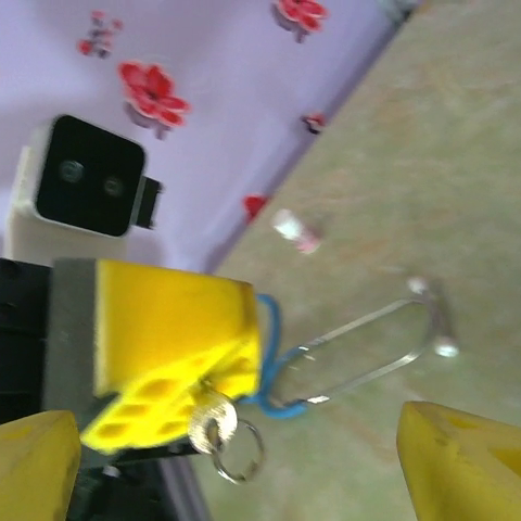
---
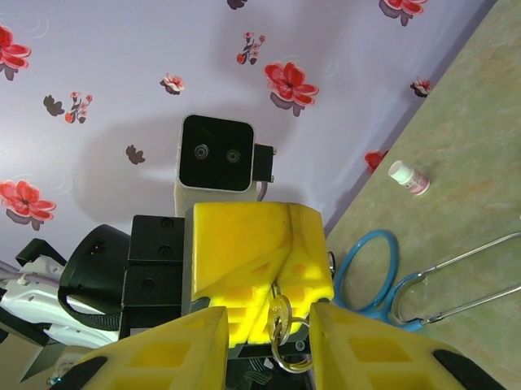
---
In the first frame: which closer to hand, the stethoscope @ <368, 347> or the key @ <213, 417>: the key
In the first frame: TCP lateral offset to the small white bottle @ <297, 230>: 7.3 cm to the right
